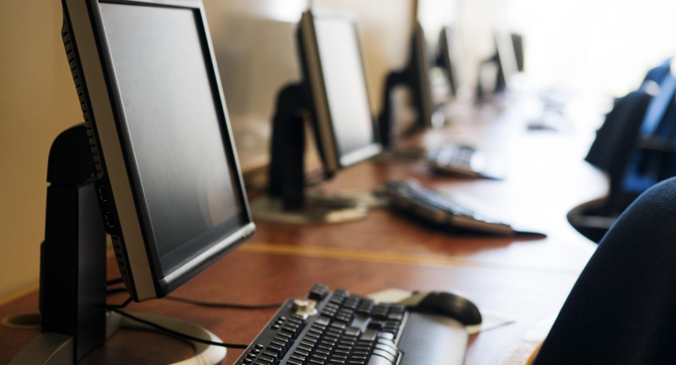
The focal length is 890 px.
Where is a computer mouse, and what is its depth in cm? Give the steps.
Position in the image: (444, 306)
Opposite edges: (402, 300), (480, 313)
Size in pixels = sqrt((480 - 402)^2 + (313 - 300)^2) = 79 px
Real size: about 11.4 cm
Distance = focal length * real size / size in pixels = 890 * 11.4 / 79 = 128.4 cm
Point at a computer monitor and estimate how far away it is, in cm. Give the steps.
Position in the image: (337, 88)
Opposite edges: (322, 10), (351, 163)
Size in pixels = sqrt((351 - 322)^2 + (163 - 10)^2) = 156 px
Real size: about 29.6 cm
Distance = focal length * real size / size in pixels = 890 * 29.6 / 156 = 168.9 cm
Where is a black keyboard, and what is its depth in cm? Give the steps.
Position in the image: (440, 208)
Opposite edges: (385, 186), (512, 234)
Size in pixels = sqrt((512 - 385)^2 + (234 - 186)^2) = 136 px
Real size: about 25.4 cm
Distance = focal length * real size / size in pixels = 890 * 25.4 / 136 = 166.2 cm
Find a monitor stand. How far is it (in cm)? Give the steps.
Position in the image: (293, 171)
Opposite edges: (280, 92), (309, 223)
Size in pixels = sqrt((309 - 280)^2 + (223 - 92)^2) = 134 px
Real size: about 25.8 cm
Distance = focal length * real size / size in pixels = 890 * 25.8 / 134 = 171.4 cm
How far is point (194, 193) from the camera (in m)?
1.18
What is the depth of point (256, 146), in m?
1.94
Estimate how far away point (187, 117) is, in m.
1.20
